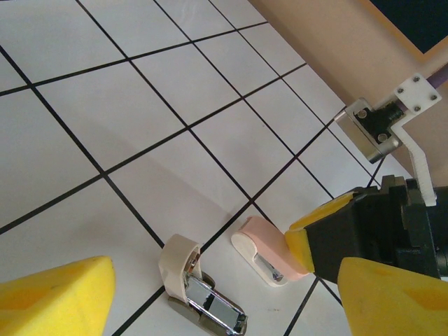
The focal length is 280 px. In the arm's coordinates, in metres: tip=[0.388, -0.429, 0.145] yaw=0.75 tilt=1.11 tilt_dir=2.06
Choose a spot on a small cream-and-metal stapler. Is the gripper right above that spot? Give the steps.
Small cream-and-metal stapler: at (194, 299)
Going straight down, the gripper lands at: (140, 311)
Error right in the picture ≈ 0.030 m
Error up in the picture ≈ 0.007 m
Picture right, in the arm's axes = (cos(yaw), sin(yaw)) = (cos(0.75), sin(0.75)) = (0.732, 0.682)
Picture up, in the arm's axes = (-sin(yaw), cos(yaw)) = (-0.682, 0.732)
Move = error right × picture right + error up × picture up = 0.030 × (0.732, 0.682) + 0.007 × (-0.682, 0.732) = (0.017, 0.026) m
New position = tip + move = (0.388, -0.429) + (0.017, 0.026) = (0.405, -0.403) m
Distance to move = √(0.017² + 0.026²) = 0.031 m
Lined up (within 0.02 m)? 0.031 ≥ 0.02, so no
